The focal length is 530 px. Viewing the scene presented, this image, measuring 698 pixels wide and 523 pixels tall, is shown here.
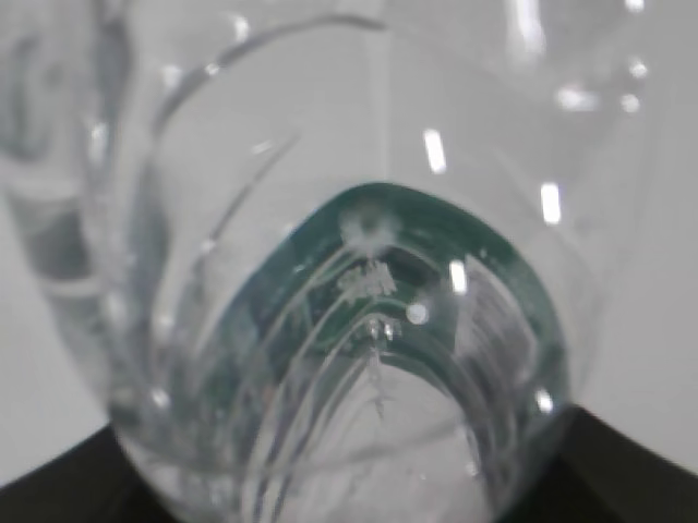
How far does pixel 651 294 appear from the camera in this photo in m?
0.24

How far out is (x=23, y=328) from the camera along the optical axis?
1.095 feet

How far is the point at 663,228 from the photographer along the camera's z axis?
24.4 centimetres

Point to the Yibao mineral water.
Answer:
(350, 283)

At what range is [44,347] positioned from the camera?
333 millimetres

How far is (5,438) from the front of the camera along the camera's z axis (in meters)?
0.33

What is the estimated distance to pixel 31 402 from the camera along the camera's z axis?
0.33 metres

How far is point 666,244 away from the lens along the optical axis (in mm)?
243
